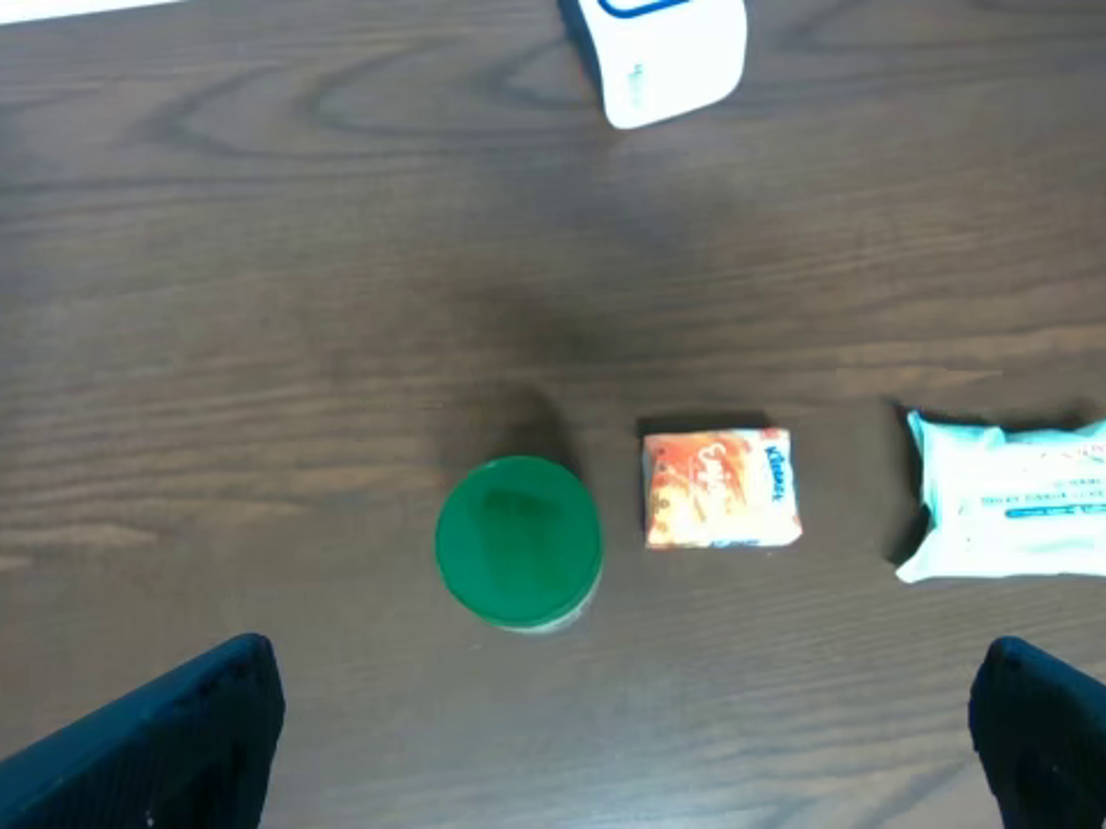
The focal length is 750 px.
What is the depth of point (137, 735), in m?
0.073
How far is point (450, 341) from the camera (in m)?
0.404
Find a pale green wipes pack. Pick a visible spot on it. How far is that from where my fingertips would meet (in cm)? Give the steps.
Where the fingertips would meet: pixel (613, 679), depth ≈ 9.5 cm
Pale green wipes pack: pixel (1033, 493), depth ≈ 36.0 cm
Ahead = object depth - fingertip depth = 36.0 - 9.5 = 26.5 cm
Right of the fingertips ≈ 20.0 cm
Down from the fingertips ≈ 0.5 cm
Total distance = √(ahead² + right² + down²) = √(26.5² + 20.0² + 0.5²) = 33.2 cm
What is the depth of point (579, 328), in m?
0.408
